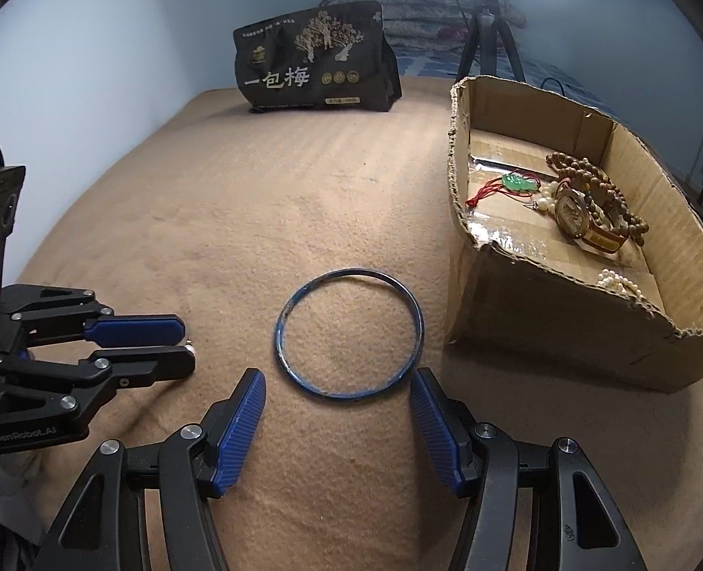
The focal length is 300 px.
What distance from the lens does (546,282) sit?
70 mm

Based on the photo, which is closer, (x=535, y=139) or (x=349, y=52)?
(x=535, y=139)

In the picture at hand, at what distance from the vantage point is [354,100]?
1.060 ft

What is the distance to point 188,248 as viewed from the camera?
196mm

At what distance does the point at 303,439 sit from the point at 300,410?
0.043ft

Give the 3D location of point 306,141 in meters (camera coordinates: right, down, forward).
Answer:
(-0.045, -0.150, 0.280)

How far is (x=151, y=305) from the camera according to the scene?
0.545ft

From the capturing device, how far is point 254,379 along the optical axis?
10.7 cm

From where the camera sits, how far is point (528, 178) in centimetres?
19.4

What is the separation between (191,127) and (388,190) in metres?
0.416

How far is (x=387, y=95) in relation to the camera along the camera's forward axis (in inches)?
12.25

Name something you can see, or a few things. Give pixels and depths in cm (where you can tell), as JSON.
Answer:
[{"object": "dark blue bangle", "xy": [350, 335]}, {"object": "cardboard box", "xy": [513, 304], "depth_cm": 8.5}, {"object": "black snack bag", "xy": [316, 68], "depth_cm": 31.1}, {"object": "tripod", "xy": [487, 30]}]

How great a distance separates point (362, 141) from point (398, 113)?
94 millimetres

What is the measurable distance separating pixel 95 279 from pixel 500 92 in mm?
422

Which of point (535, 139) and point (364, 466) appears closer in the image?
point (364, 466)

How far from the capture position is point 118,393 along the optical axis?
5.01 inches

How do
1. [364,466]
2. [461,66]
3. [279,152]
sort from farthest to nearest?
[461,66] > [279,152] > [364,466]

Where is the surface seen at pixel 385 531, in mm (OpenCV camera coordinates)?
(14, 92, 83)
